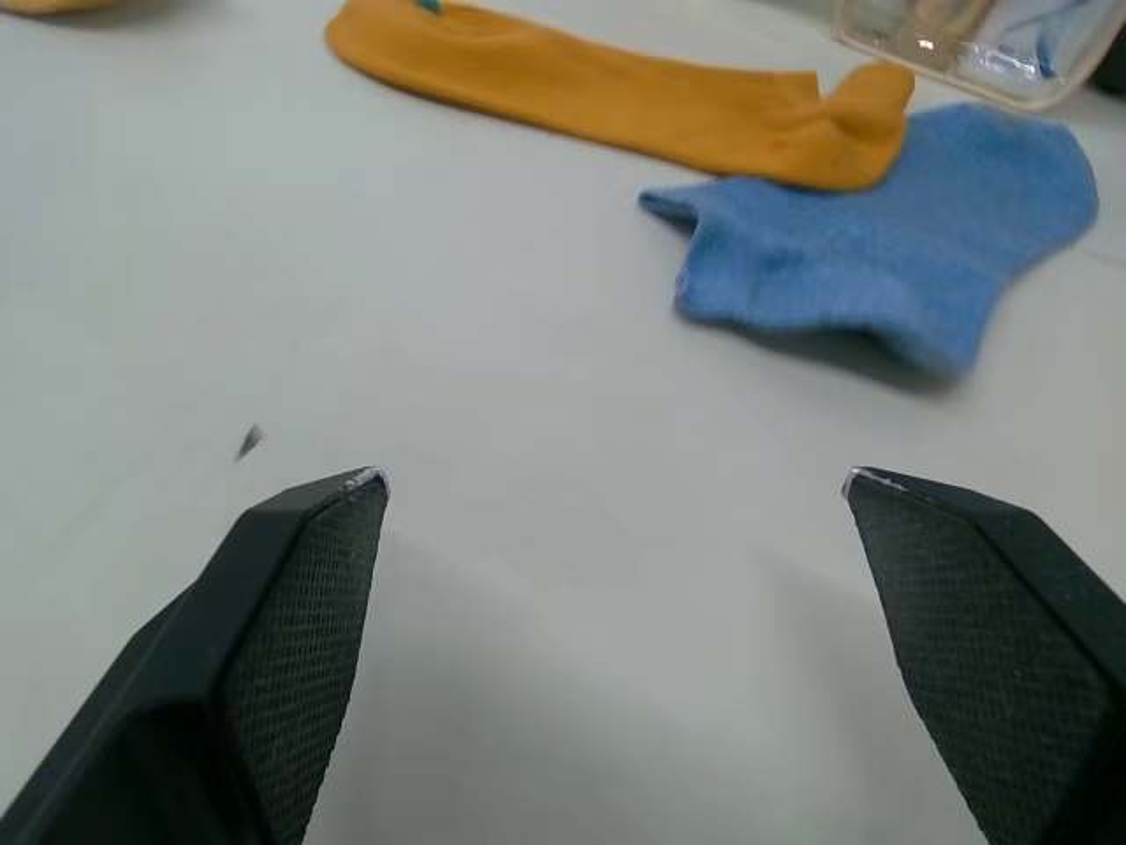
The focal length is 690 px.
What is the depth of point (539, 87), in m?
0.242
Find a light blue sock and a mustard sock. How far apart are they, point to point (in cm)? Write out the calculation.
Light blue sock: pixel (908, 259), depth ≈ 19.8 cm
Mustard sock: pixel (706, 118), depth ≈ 24.7 cm
Offset in the image plane ≈ 7.9 cm
Depth offset = 24.7 - 19.8 = 4.9 cm
Straight-line distance = sqrt(offset in the image plane^2 + depth offset^2) = sqrt(7.9^2 + 4.9^2) = 9.3 cm
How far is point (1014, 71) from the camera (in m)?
0.319
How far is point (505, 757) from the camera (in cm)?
9.8
